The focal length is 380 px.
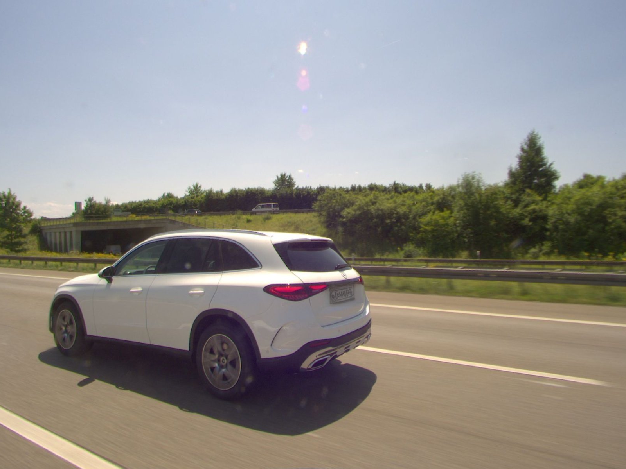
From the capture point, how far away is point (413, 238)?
119 ft

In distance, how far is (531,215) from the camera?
30.8 metres

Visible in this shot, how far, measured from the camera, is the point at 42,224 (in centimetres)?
7707

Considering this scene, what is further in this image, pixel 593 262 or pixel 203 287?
pixel 593 262

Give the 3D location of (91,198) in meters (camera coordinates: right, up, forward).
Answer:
(-38.32, 6.02, 65.80)

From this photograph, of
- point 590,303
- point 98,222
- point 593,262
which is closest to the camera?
point 590,303

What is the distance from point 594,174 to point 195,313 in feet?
120

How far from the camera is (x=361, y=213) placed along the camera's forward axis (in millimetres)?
39094

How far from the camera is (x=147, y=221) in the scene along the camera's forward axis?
63596 millimetres

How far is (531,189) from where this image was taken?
32792mm

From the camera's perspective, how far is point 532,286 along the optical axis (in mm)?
11469

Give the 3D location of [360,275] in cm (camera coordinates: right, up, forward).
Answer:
(39, -33, 323)

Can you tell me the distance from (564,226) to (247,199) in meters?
57.3

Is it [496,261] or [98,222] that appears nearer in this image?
[496,261]

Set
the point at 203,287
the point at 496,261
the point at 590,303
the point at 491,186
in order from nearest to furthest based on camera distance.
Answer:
the point at 203,287 → the point at 590,303 → the point at 496,261 → the point at 491,186

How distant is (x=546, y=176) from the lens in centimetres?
3298

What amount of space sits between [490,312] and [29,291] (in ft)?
45.1

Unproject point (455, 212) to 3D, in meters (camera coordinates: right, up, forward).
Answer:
(12.69, 1.87, 34.54)

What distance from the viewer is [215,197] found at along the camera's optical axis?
77838 mm

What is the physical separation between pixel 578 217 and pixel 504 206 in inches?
192

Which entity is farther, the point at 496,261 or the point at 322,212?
the point at 322,212

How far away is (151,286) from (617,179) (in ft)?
114

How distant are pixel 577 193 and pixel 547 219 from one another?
3.07m
